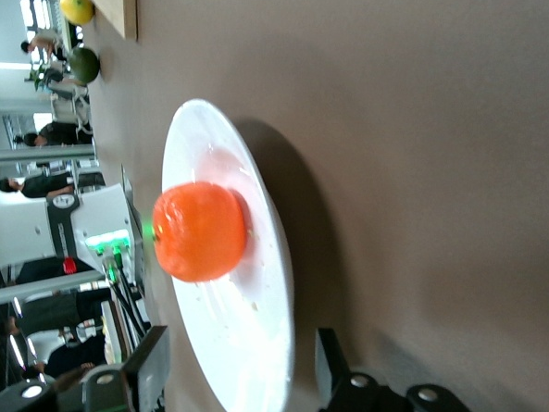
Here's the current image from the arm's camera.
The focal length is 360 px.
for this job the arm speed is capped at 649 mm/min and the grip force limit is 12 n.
**Question:** Compute the depth of the plate @ (239, 333) in camera coordinates. Answer in centimeters. No need to be exact. Return JSON.
**Answer:** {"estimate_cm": 26}

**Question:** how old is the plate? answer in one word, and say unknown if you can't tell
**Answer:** unknown

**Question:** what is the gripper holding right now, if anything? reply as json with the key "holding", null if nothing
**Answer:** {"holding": null}

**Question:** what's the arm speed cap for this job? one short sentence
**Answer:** the arm speed is capped at 649 mm/min.

**Question:** Is the orange @ (199, 230) more distant from the camera than 35 cm? Return JSON.
**Answer:** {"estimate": false}

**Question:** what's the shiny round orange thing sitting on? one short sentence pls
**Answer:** it's sitting on a white plate.

